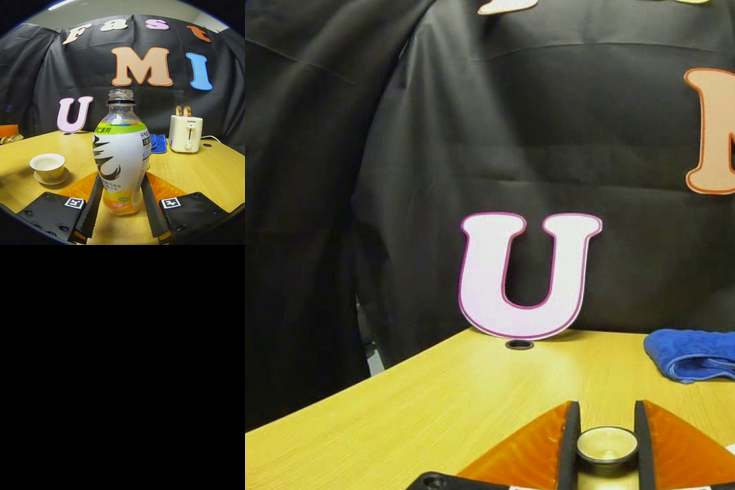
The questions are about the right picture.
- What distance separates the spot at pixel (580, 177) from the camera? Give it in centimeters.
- It's roughly 65.8cm from the lens.
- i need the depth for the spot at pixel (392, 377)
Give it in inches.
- Somewhere near 16.8in.
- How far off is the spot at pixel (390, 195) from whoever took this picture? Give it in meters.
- It's about 0.788m away.
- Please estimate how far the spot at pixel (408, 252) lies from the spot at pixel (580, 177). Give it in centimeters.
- Around 45.0cm, point to point.
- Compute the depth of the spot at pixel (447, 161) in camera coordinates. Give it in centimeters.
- About 77.0cm from the camera.
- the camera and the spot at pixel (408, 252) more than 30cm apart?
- yes
